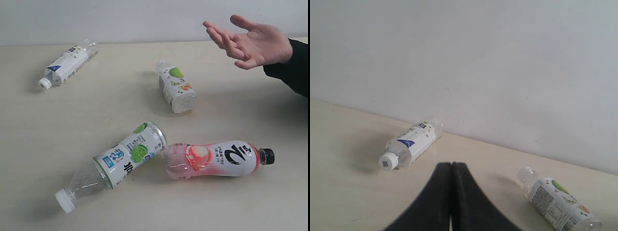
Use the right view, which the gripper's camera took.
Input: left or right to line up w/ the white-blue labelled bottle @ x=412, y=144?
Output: left
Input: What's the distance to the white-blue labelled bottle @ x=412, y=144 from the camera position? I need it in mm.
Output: 486
